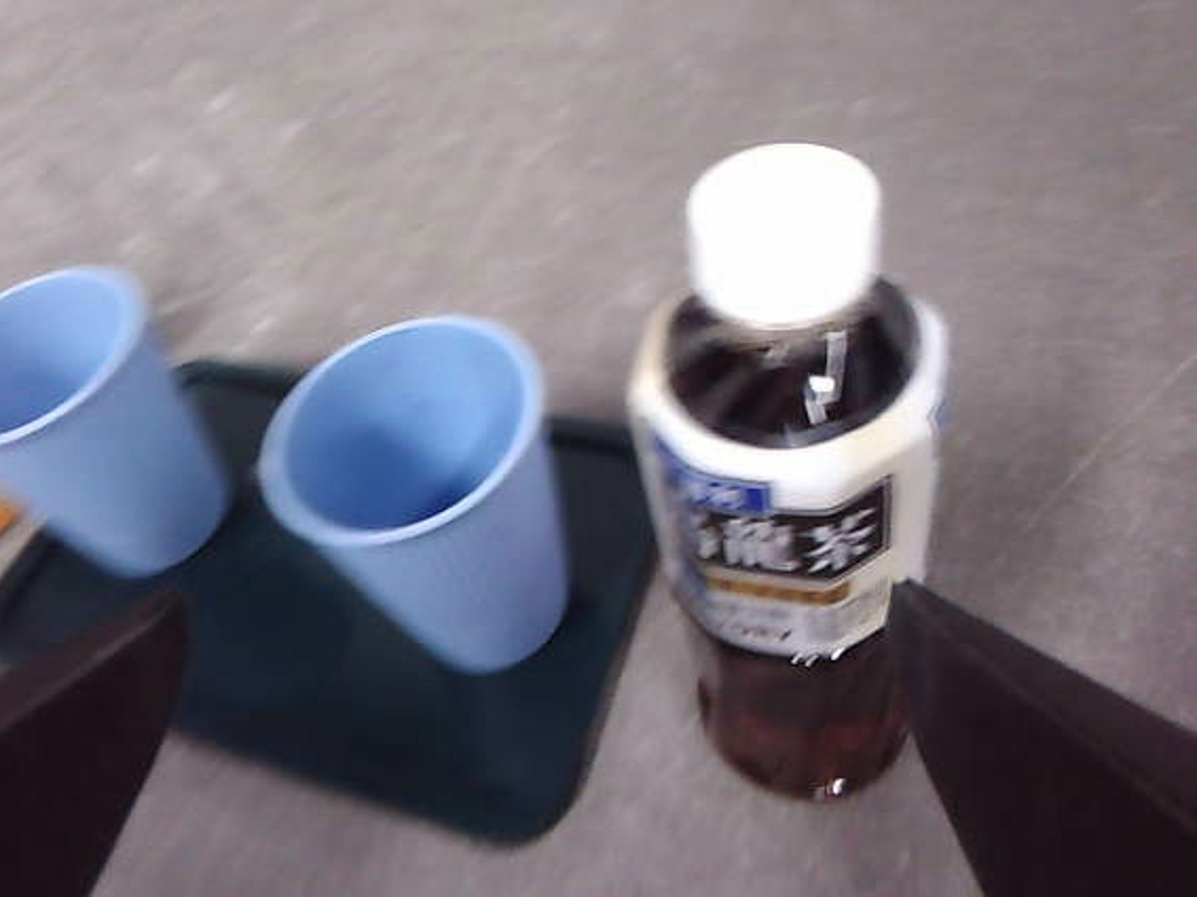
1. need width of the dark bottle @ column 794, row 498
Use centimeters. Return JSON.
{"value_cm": 6.1}
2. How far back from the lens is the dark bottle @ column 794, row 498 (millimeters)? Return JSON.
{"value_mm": 180}
